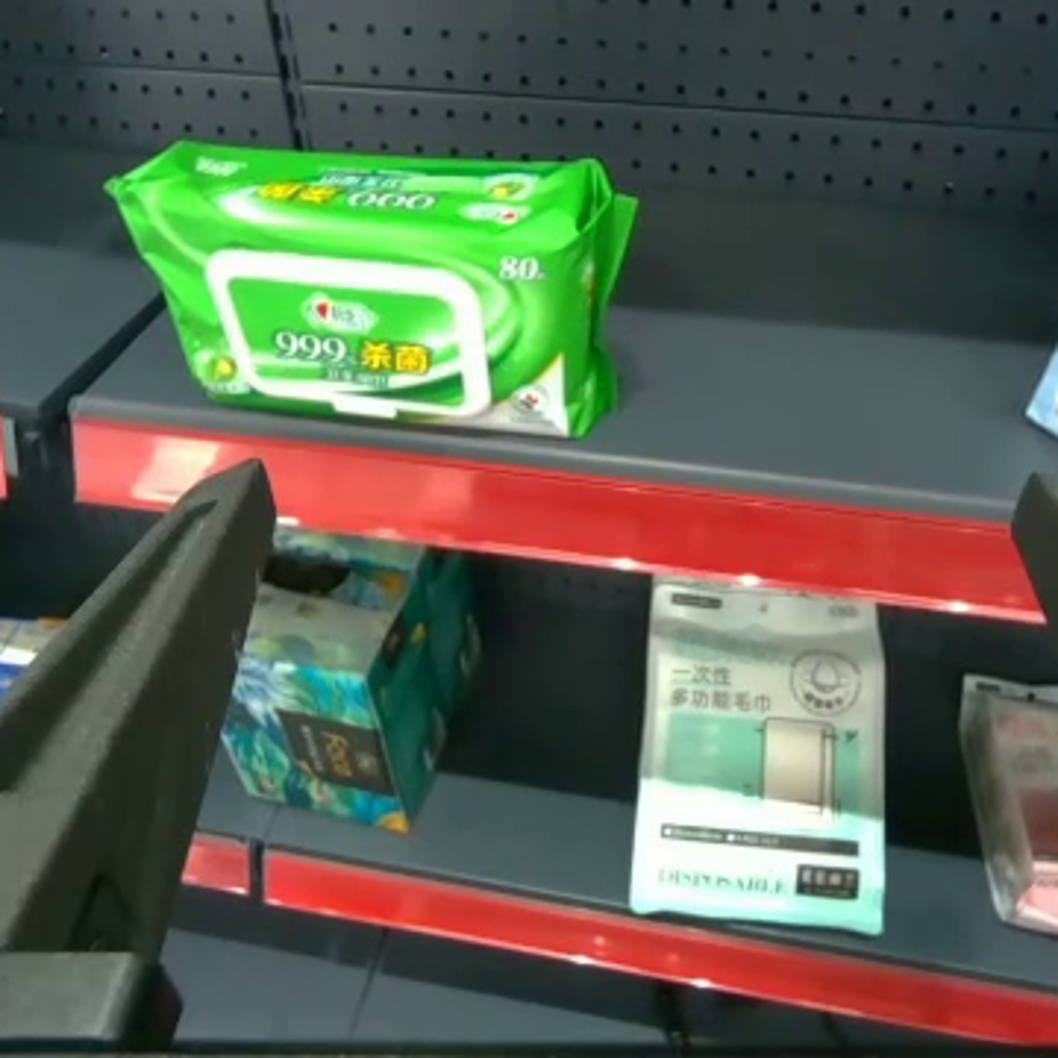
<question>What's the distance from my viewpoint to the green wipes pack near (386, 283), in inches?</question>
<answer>15 in</answer>
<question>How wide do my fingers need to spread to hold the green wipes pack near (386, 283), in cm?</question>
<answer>11 cm</answer>
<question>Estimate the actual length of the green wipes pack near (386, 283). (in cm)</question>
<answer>19 cm</answer>
